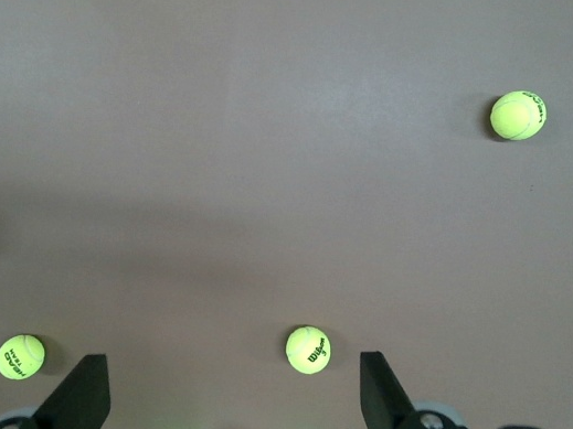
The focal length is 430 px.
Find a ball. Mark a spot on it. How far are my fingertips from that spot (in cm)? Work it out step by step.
Where the fingertips would meet: at (235, 358), depth ≈ 16.4 cm
Ball: at (519, 114), depth ≈ 56.9 cm
Ahead = object depth - fingertip depth = 56.9 - 16.4 = 40.5 cm
Right of the fingertips ≈ 35.5 cm
Down from the fingertips ≈ -18.0 cm
Straight-line distance = √(ahead² + right² + down²) = √(40.5² + 35.5² + (-18.0)²) = 56.8 cm
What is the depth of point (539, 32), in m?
0.604
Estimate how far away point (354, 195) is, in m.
0.654
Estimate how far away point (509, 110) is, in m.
0.576
